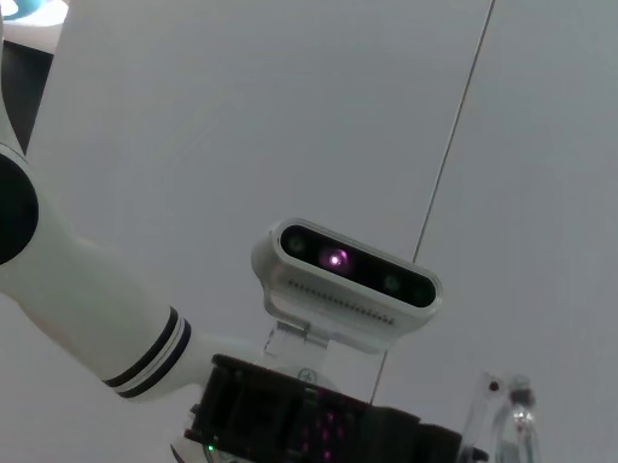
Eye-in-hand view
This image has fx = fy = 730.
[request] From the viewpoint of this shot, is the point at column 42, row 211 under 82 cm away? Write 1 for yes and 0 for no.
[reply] 1
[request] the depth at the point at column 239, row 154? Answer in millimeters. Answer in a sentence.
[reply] The distance between the lens and the point at column 239, row 154 is 714 mm.
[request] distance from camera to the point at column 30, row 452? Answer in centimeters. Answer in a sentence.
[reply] From where the picture was taken, the point at column 30, row 452 is about 70.8 cm away.
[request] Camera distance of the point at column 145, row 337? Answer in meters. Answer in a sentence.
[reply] The point at column 145, row 337 lies at roughly 0.412 m from the camera.
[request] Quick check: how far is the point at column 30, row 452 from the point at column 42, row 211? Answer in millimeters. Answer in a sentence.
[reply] In the real scene, the point at column 30, row 452 and the point at column 42, row 211 are separated by 427 mm, point to point.
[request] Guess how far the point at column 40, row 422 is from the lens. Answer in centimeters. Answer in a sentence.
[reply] The estimated depth of the point at column 40, row 422 from the camera is 70.9 cm.
